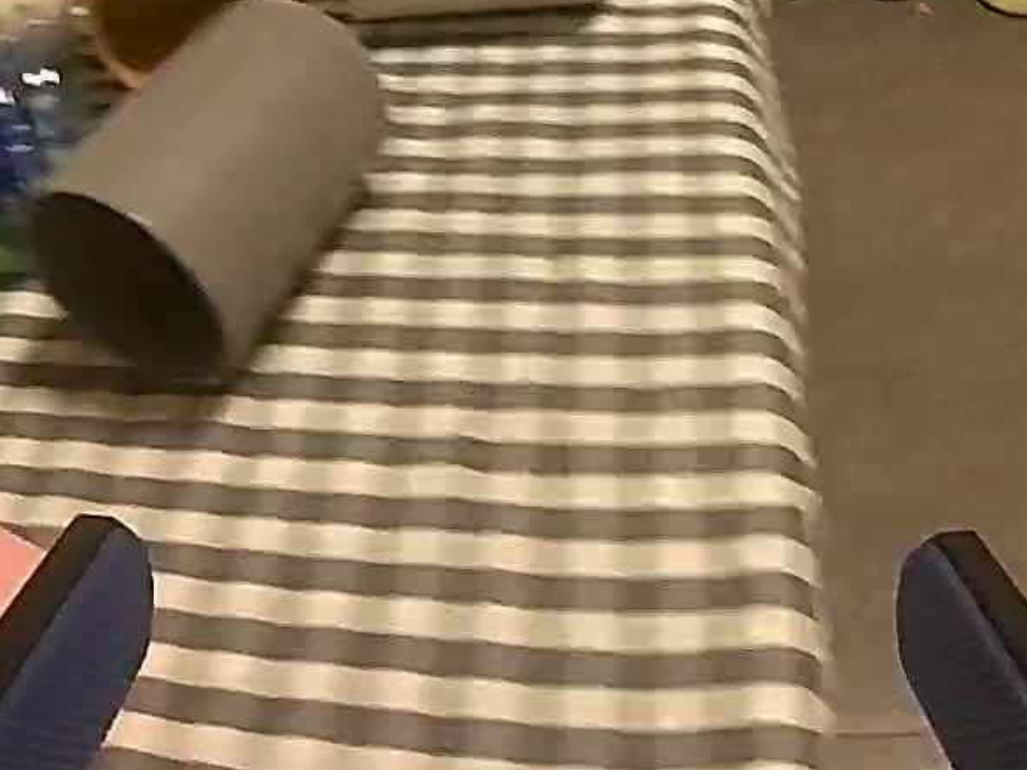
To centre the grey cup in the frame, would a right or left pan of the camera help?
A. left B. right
A
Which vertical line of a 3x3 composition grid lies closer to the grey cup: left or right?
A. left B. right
A
